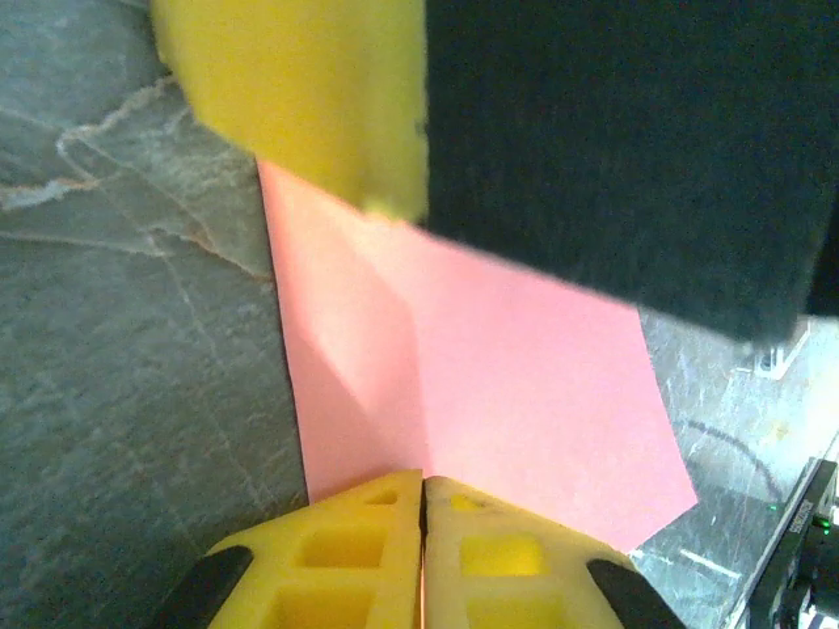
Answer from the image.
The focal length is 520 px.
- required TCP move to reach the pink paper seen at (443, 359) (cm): right: 0.4, up: 2.2, forward: 1.5
